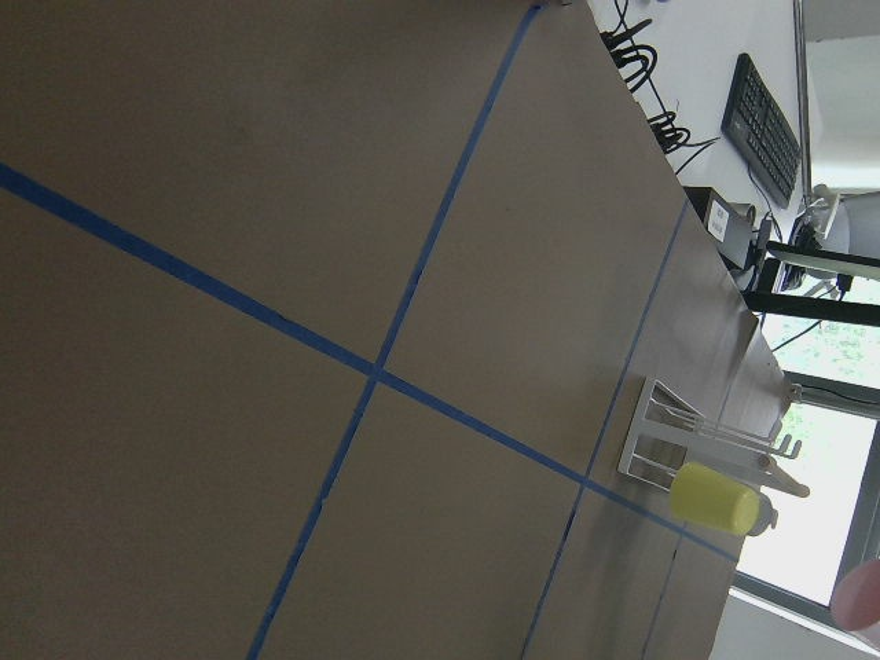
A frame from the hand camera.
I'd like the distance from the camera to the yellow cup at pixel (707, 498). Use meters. 0.77 m.
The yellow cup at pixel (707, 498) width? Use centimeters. Best guess: 7 cm.
